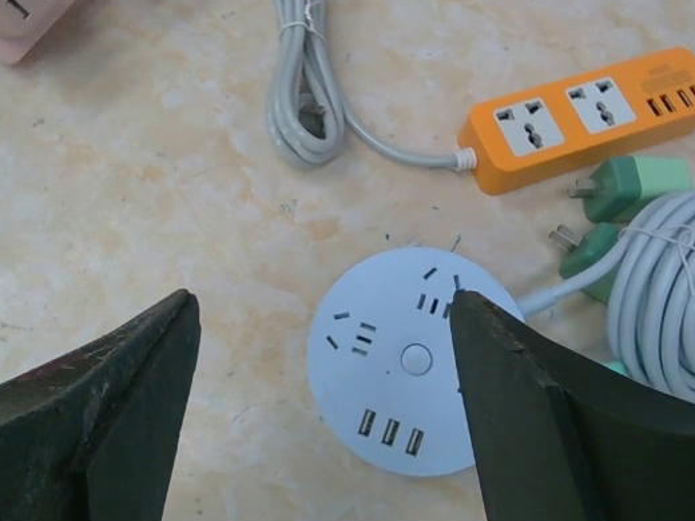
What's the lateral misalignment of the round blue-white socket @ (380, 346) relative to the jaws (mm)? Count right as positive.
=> 22
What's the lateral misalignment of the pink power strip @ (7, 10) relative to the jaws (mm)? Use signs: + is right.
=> -195
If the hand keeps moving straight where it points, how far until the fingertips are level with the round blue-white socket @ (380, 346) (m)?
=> 0.055
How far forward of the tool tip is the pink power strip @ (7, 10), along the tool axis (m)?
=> 0.236
